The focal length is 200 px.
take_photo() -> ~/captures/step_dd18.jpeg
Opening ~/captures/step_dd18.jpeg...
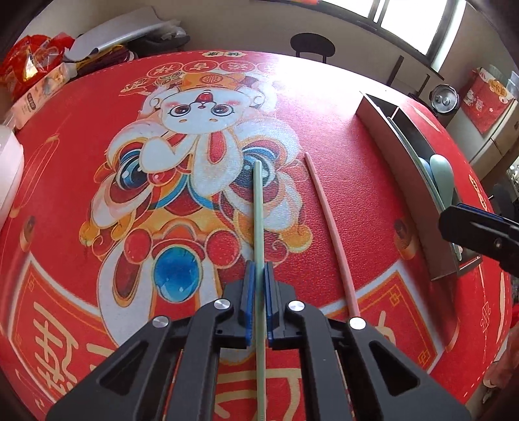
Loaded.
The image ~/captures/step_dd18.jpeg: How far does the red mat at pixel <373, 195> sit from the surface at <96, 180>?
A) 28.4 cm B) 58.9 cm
A) 28.4 cm
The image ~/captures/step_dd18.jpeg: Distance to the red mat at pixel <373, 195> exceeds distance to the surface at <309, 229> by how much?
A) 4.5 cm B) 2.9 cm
B) 2.9 cm
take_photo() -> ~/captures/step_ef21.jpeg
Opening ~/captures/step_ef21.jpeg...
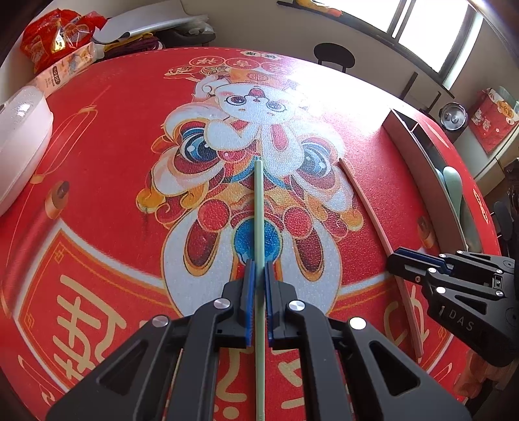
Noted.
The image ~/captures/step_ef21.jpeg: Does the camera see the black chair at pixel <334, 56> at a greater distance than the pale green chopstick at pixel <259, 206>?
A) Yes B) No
A) Yes
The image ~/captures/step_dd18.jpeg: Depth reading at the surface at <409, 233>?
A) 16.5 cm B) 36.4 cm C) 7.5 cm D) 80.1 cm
A) 16.5 cm
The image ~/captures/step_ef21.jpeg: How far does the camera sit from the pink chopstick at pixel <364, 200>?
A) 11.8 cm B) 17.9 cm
B) 17.9 cm
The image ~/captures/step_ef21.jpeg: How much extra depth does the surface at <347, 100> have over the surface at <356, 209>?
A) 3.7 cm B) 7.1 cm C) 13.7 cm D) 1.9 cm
C) 13.7 cm
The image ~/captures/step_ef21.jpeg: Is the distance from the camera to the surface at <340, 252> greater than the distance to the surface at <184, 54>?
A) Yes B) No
B) No
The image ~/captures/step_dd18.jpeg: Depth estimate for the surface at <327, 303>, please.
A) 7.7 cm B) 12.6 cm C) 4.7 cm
B) 12.6 cm
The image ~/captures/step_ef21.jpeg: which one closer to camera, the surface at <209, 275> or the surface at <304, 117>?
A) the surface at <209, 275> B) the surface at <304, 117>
A) the surface at <209, 275>
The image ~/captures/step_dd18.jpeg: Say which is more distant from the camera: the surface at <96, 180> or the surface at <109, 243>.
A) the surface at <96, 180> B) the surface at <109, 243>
A) the surface at <96, 180>
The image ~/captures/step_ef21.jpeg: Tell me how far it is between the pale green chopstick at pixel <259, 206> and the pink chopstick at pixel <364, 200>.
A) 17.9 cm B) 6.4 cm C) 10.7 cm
C) 10.7 cm
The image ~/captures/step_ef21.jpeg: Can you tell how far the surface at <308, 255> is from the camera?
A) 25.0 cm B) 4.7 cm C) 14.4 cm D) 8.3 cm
C) 14.4 cm
